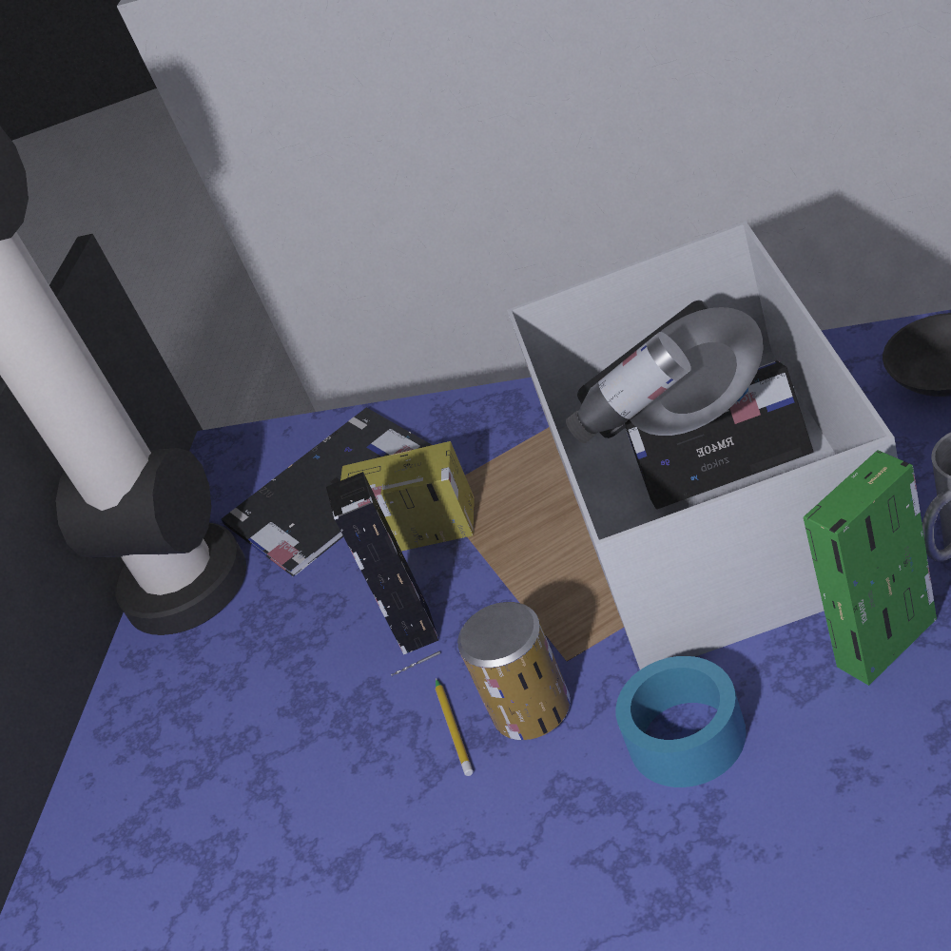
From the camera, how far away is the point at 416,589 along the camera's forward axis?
1407 mm

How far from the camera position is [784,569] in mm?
1272

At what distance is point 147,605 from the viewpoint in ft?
5.100

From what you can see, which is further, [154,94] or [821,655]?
[154,94]

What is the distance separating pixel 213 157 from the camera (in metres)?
1.959

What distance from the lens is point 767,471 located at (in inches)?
57.57

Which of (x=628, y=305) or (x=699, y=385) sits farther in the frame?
(x=628, y=305)

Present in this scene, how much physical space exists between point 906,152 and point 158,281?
2.383 m

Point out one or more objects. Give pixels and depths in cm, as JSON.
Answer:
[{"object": "book", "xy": [300, 495], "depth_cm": 165.6}]

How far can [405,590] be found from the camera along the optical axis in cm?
138.4

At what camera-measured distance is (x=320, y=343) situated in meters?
2.154

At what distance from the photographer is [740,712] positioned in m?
1.226

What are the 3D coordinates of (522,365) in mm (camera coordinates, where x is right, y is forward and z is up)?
(68, 2132, 160)

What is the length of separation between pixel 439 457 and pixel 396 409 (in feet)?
0.808

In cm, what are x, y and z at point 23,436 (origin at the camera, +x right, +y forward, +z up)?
(-45.7, 148.1, 4.0)

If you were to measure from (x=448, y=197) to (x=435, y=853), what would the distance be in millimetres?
988

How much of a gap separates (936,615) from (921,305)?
814mm

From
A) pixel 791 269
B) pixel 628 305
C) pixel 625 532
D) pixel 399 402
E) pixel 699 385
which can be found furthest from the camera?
pixel 791 269
